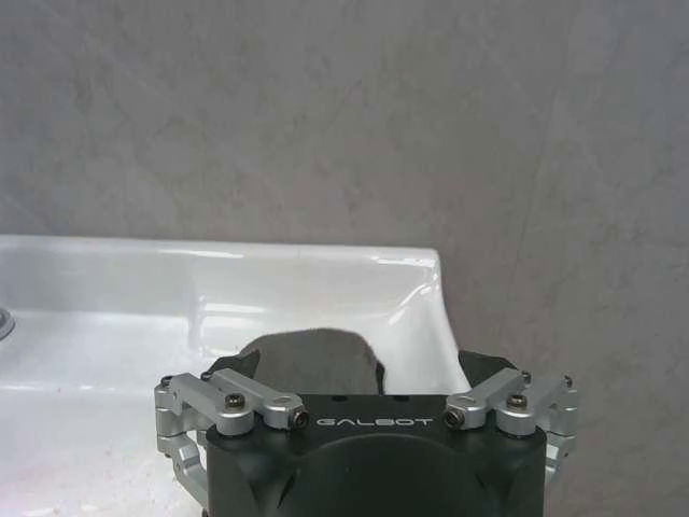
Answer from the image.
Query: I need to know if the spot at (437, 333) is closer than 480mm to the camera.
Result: yes
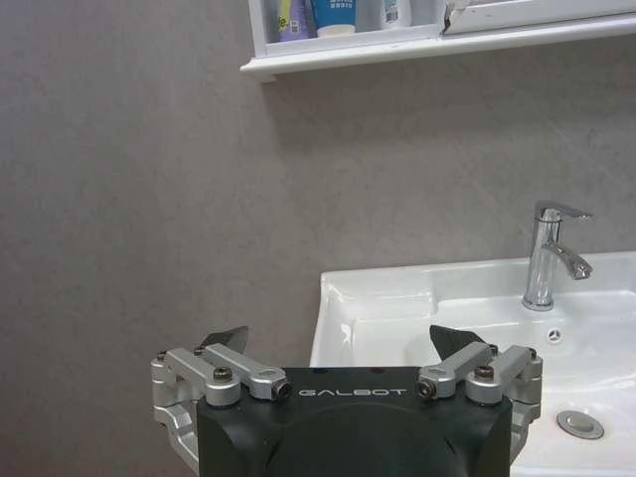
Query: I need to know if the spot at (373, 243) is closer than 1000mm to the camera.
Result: yes
